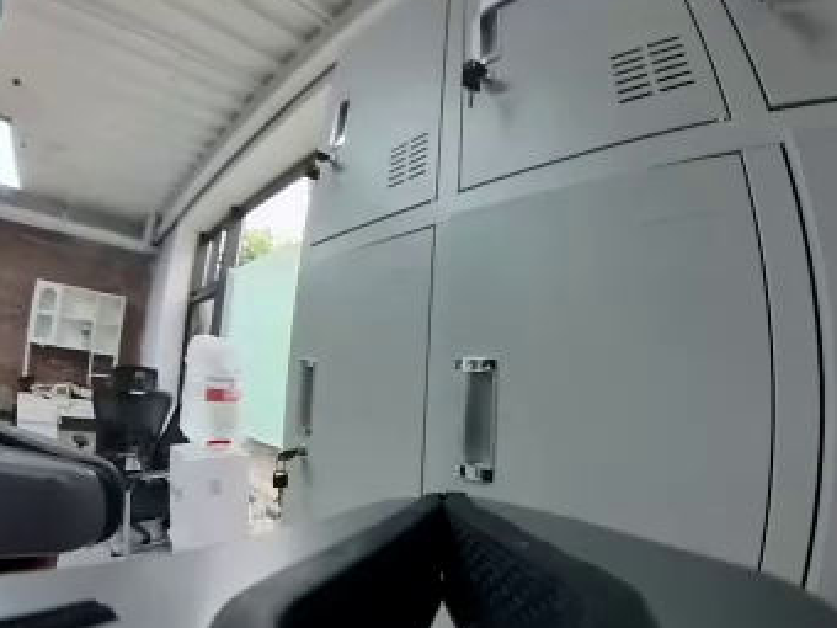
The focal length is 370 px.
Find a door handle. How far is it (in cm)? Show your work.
Location: (473, 422)
Edges: (477, 358), (480, 481)
Size in pixels = sqrt((480 - 477)^2 + (481 - 358)^2) = 123 px
Real size ≈ 10.9 cm
Depth = focal length * real size / size in pixels = 370 * 10.9 / 123 = 32.8 cm
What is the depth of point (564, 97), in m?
0.32
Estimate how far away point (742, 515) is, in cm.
18.3
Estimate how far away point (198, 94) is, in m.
1.90
